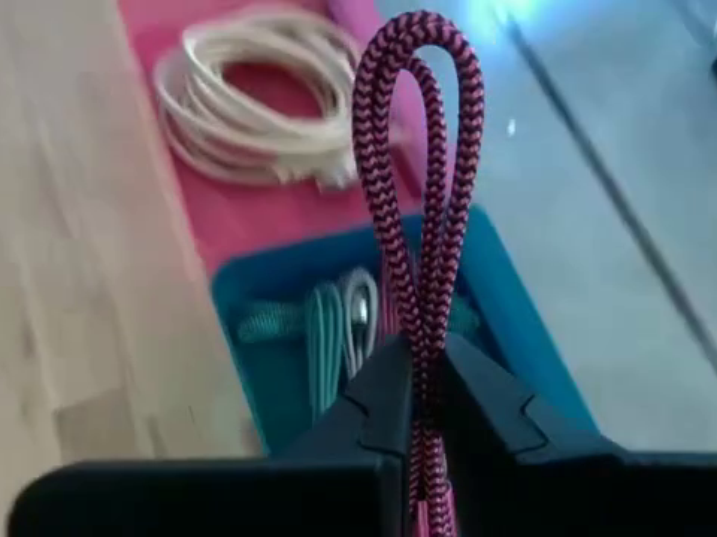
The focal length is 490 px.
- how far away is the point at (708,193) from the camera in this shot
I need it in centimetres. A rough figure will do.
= 186
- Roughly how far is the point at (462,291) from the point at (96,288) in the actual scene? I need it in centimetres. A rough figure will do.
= 24
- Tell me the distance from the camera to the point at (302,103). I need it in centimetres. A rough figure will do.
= 40
